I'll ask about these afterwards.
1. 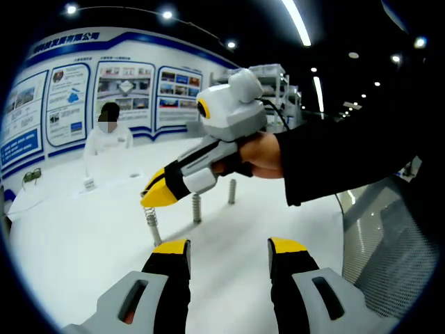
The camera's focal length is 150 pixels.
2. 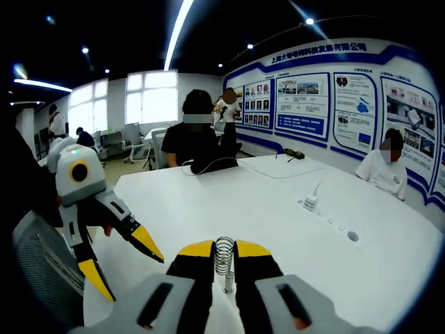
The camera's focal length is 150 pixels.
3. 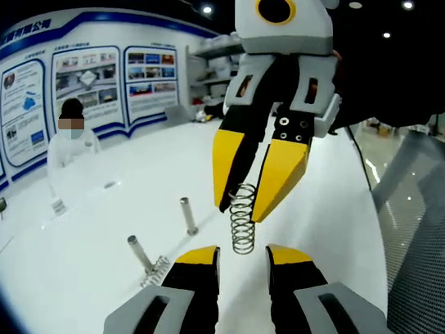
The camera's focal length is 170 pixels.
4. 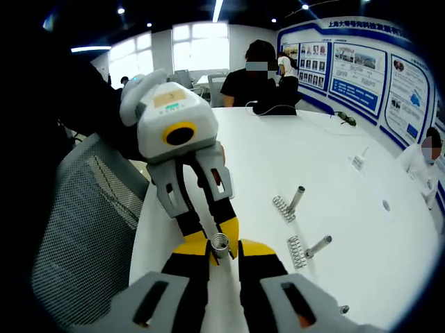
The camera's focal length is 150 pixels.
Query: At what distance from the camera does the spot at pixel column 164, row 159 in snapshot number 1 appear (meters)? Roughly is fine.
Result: 0.6
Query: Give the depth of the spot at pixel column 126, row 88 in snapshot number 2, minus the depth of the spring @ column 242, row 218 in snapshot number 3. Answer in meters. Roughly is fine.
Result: 3.1
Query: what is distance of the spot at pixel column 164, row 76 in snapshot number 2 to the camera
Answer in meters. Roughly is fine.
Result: 3.6
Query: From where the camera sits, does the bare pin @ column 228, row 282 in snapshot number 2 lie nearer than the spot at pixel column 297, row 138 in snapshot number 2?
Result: yes
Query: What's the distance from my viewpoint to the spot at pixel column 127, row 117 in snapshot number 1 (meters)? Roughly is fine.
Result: 1.7
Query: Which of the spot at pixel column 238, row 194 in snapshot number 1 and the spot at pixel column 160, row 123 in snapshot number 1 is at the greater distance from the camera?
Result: spot at pixel column 160, row 123 in snapshot number 1
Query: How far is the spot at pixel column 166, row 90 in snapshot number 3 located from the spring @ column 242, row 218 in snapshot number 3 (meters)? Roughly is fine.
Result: 2.7
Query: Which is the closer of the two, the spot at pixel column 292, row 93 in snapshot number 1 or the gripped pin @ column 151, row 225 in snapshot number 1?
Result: gripped pin @ column 151, row 225 in snapshot number 1
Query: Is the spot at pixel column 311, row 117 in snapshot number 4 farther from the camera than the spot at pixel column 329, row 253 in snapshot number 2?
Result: yes
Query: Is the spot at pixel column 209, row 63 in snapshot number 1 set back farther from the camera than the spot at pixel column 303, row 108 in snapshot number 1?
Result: no
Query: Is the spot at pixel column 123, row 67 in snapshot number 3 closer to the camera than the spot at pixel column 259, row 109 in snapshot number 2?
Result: yes
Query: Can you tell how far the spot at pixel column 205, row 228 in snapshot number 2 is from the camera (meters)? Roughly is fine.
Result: 0.3
